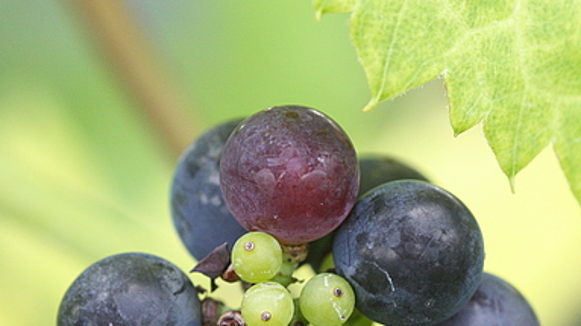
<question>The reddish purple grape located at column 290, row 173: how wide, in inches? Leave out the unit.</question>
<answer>0.5</answer>
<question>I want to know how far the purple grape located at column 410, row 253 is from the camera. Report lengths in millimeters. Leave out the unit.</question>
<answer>142</answer>
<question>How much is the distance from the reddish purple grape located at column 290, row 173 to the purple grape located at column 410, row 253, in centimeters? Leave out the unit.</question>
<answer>1.3</answer>
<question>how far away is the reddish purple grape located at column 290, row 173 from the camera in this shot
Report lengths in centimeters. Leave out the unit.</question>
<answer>14.1</answer>
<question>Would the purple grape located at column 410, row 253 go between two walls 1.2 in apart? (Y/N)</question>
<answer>Y</answer>
